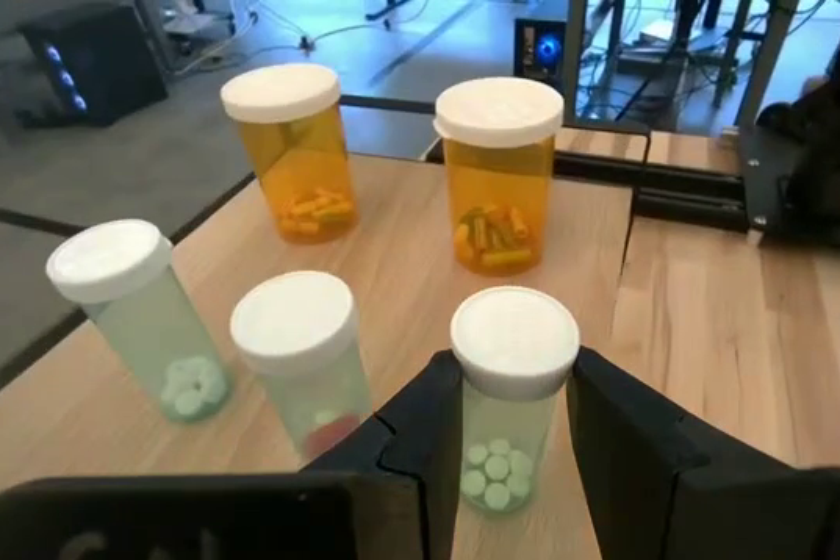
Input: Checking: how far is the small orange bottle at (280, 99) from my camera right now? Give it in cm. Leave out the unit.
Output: 19.1
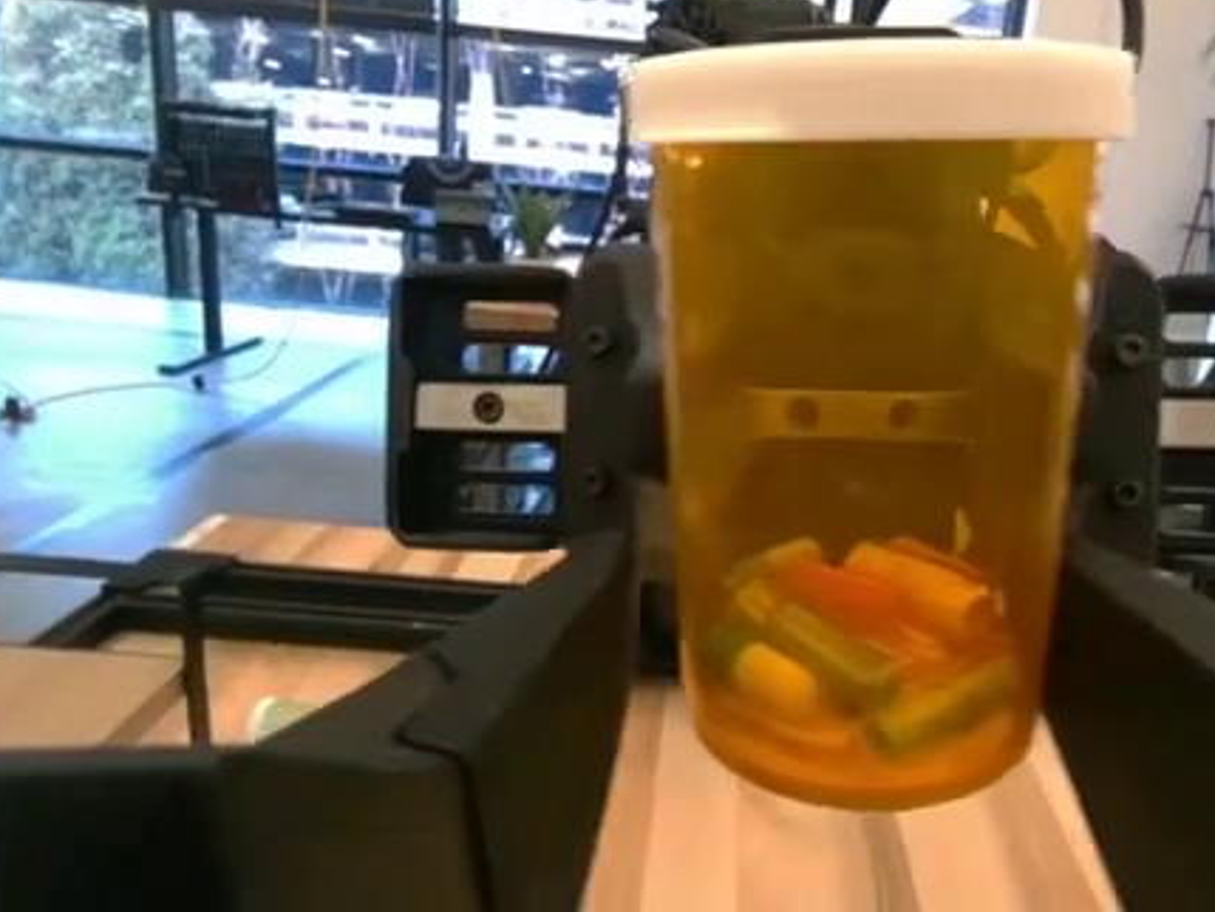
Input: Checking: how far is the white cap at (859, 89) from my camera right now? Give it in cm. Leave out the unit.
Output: 6.9
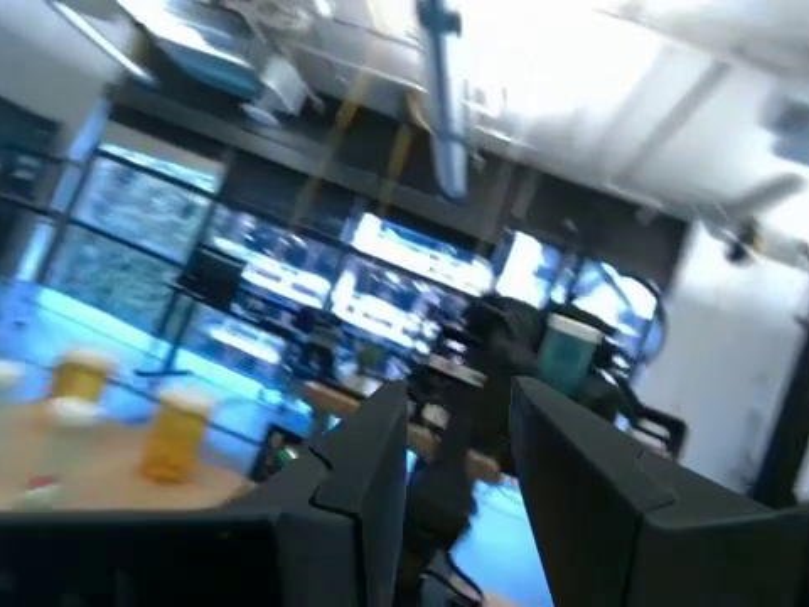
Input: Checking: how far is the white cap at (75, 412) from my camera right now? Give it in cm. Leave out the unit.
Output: 31.8
